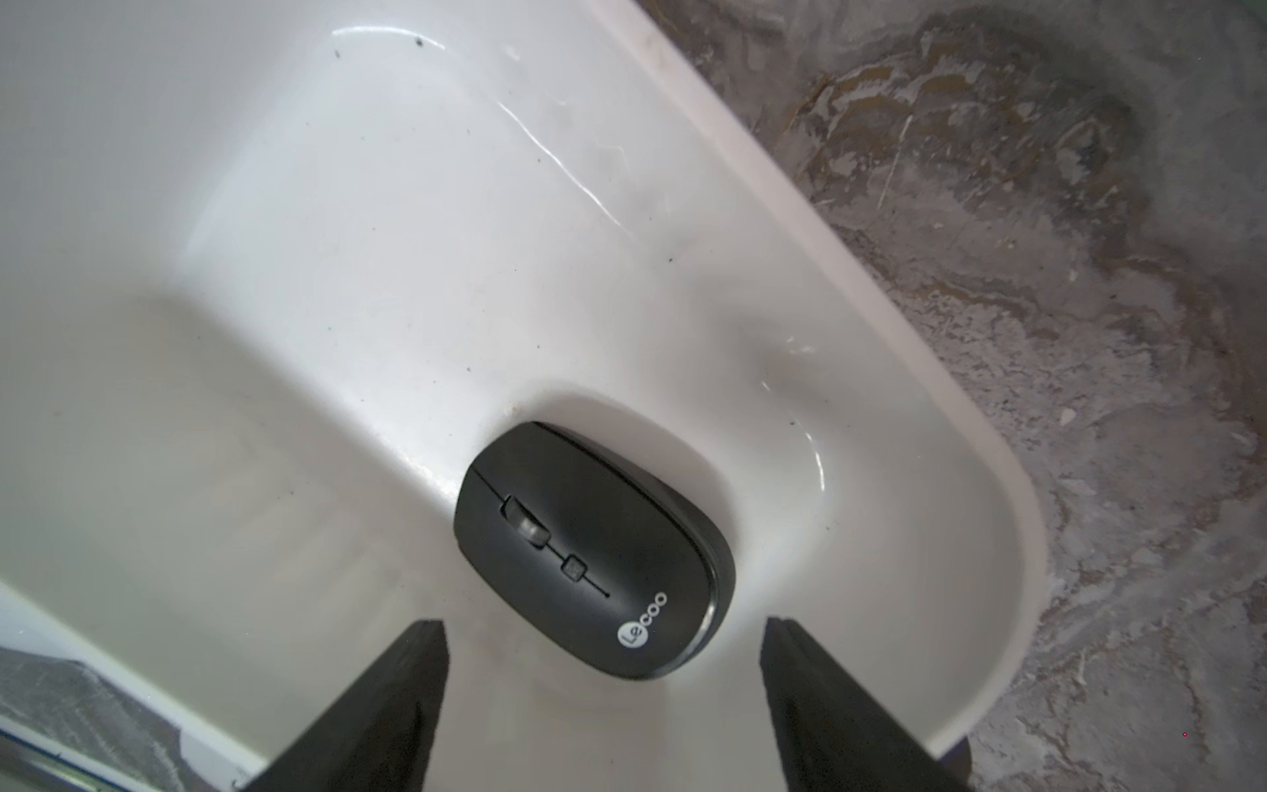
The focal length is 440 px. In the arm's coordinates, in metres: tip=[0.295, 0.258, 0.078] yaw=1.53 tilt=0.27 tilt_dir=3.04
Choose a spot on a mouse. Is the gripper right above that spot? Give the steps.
Mouse: pixel (591, 546)
Spot straight below the gripper: (608, 537)
Gap right in the image ≈ -0.005 m
Gap up in the image ≈ -0.002 m
Image right, in the arm's axes = (cos(yaw), sin(yaw)) = (cos(1.53), sin(1.53)) = (0.041, 0.999)
Image up, in the arm's axes = (-sin(yaw), cos(yaw)) = (-0.999, 0.041)
Move = gap right × image right + gap up × image up = -0.005 × (0.041, 0.999) + (-0.002) × (-0.999, 0.041) = (0.002, -0.005) m
New position = tip + move = (0.295, 0.258) + (0.002, -0.005) = (0.297, 0.253) m
Distance to move = √(0.002² + (-0.005)²) = 0.005 m
Lined up (within 0.02 m)? 0.005 < 0.02, so yes
